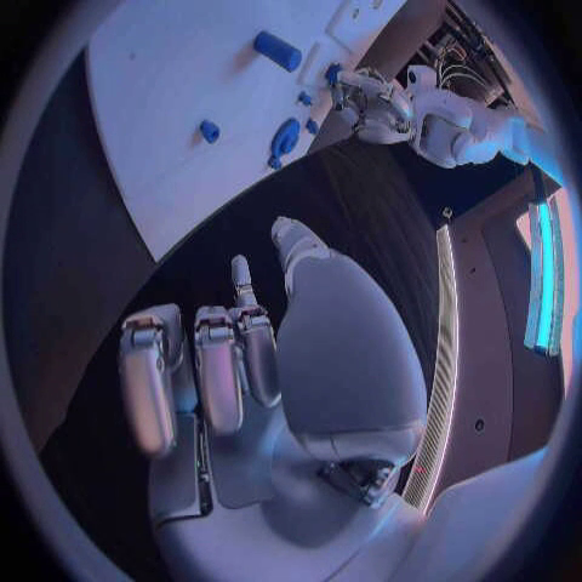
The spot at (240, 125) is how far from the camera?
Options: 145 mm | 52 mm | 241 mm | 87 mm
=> 145 mm
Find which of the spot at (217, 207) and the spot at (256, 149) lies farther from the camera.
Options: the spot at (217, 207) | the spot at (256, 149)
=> the spot at (217, 207)
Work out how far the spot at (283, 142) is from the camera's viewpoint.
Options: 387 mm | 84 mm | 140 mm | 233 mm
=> 233 mm
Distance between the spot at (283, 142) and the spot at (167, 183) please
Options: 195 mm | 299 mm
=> 195 mm
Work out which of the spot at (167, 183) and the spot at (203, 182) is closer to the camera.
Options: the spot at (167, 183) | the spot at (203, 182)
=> the spot at (167, 183)
